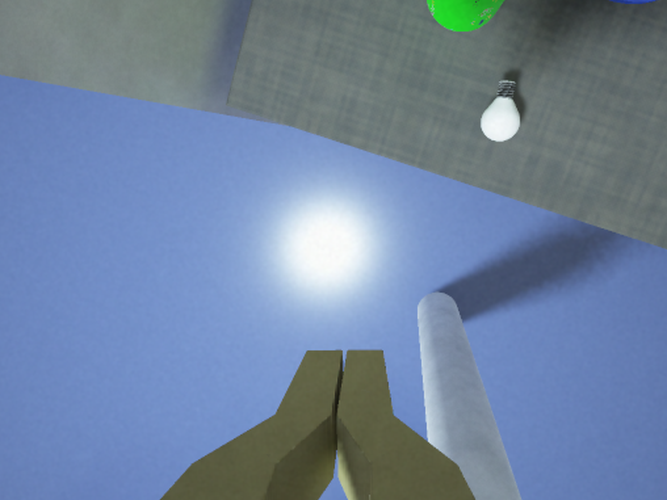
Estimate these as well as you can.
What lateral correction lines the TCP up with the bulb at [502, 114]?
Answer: 0.093 metres right
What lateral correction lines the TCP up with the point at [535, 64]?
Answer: 0.121 metres right
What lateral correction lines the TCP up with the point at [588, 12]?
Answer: 0.155 metres right
